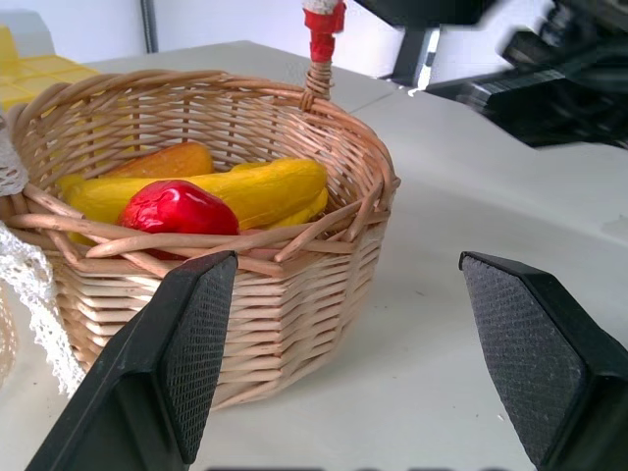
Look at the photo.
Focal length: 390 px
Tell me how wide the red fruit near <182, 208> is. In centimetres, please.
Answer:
Roughly 1.8 centimetres
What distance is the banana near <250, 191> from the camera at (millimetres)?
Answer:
Roughly 209 millimetres
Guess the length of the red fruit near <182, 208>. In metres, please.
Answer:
Roughly 0.036 metres
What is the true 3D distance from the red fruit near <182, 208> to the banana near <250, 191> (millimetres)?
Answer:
Roughly 83 millimetres
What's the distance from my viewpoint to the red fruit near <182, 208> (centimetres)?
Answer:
Roughly 12.8 centimetres
